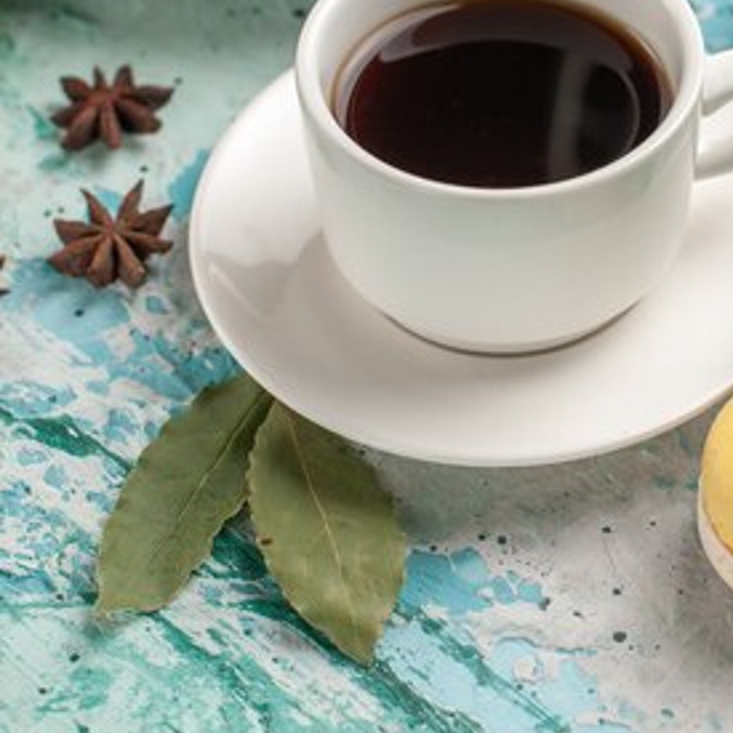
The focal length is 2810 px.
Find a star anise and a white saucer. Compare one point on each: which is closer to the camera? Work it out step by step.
Star anise: pixel (110, 241), depth ≈ 67.1 cm
White saucer: pixel (467, 390), depth ≈ 61.0 cm
Compare the depths: 61.0 < 67.1
Closer to the camera: white saucer
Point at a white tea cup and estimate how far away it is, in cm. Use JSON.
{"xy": [537, 225], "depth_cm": 58.0}
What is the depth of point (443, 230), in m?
0.58
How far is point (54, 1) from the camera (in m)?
0.75
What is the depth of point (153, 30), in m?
0.74
